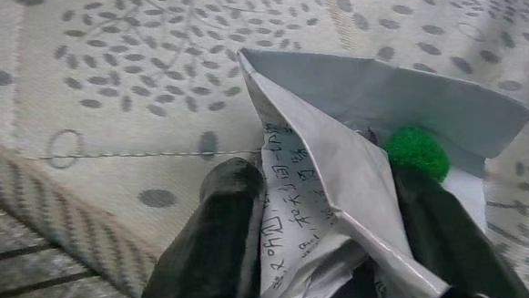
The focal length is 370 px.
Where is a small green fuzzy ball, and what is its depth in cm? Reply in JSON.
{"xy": [412, 147], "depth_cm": 11.1}
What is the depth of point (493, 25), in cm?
13.9
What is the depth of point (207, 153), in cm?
9.7
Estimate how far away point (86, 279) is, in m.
0.076
